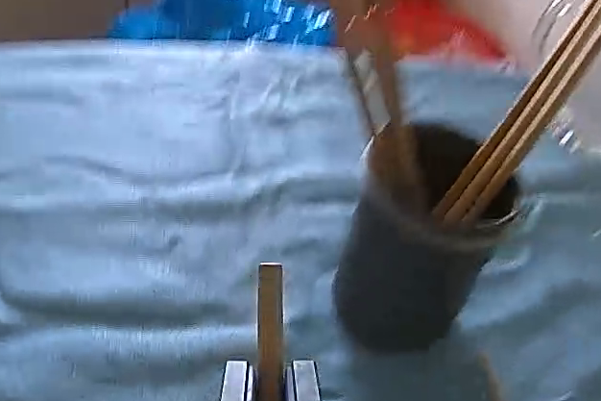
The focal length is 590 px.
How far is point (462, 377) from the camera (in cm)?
31.1
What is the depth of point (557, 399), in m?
0.304
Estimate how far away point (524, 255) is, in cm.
39.0
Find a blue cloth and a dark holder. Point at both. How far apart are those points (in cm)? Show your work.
Blue cloth: pixel (27, 298), depth ~ 31.2 cm
Dark holder: pixel (406, 276), depth ~ 28.5 cm
Difference across the image ~ 20.5 cm
Depth difference = 31.2 - 28.5 = 2.7 cm
Straight-line distance = sqrt(difference across the image**2 + depth difference**2) = sqrt(20.5**2 + 2.7**2) = 20.7 cm
